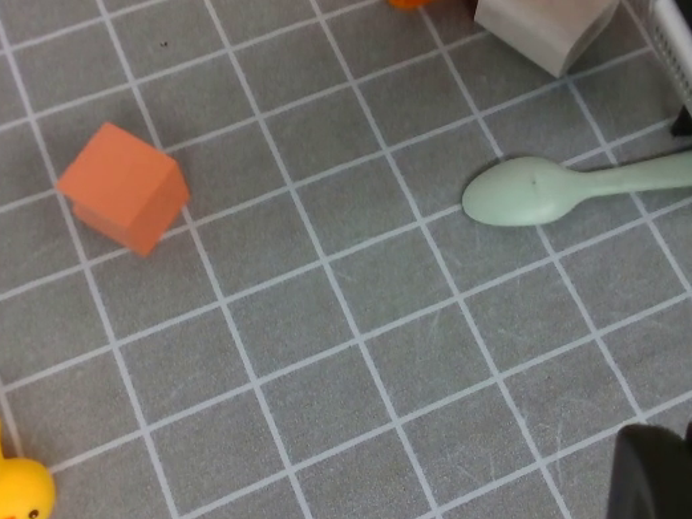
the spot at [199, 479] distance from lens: 0.35m
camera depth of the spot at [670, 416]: 0.36m
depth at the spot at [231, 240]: 0.38m
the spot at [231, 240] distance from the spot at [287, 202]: 0.03m
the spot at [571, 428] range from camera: 0.35m
